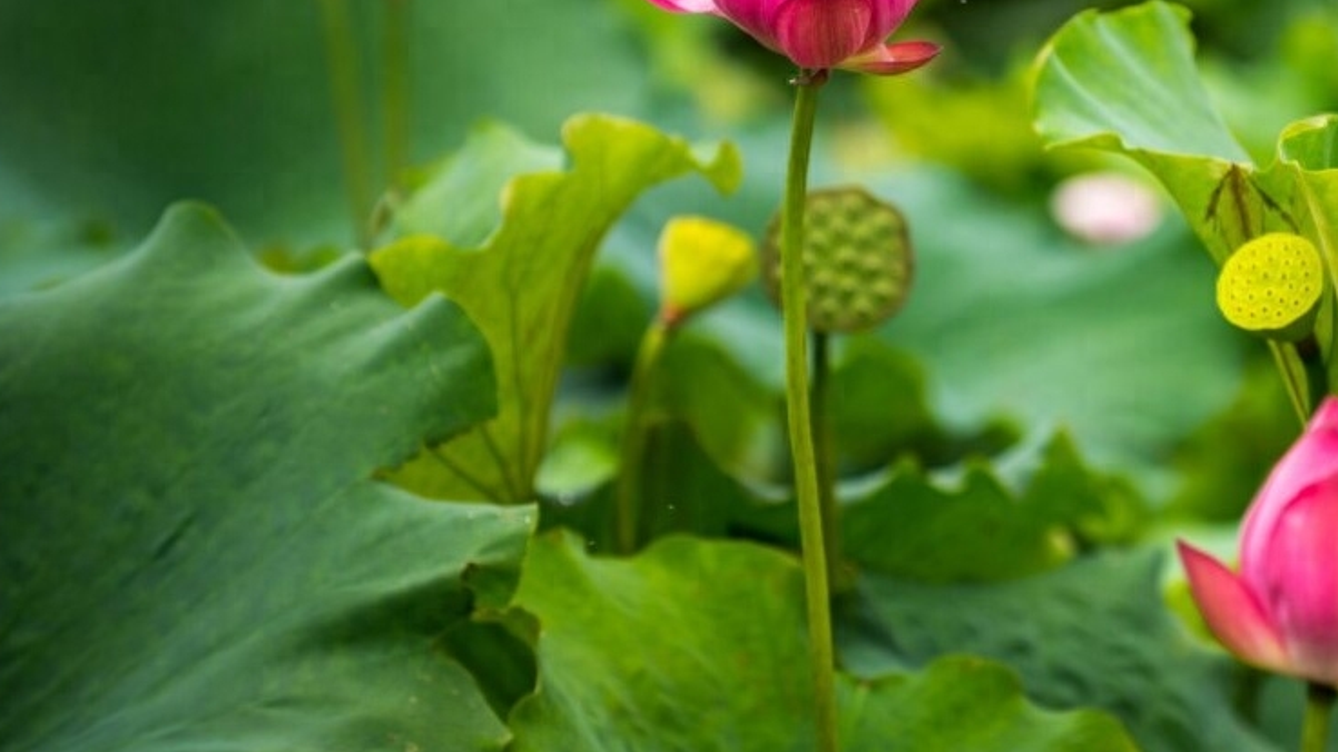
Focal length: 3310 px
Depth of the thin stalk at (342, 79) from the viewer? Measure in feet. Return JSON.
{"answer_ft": 6.6}
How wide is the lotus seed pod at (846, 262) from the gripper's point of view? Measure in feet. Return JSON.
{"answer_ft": 0.2}
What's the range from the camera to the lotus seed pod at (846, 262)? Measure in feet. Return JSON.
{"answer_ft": 4.6}
